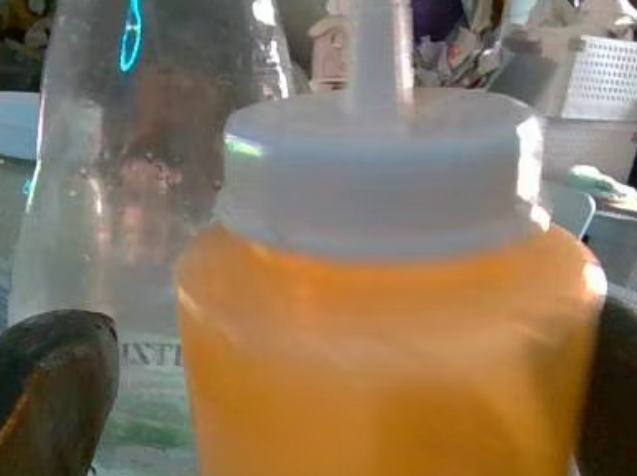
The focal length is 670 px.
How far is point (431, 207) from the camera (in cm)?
6.7
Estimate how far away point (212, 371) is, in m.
0.073
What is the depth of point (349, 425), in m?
0.066
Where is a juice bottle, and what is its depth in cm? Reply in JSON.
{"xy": [386, 311], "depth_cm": 6.7}
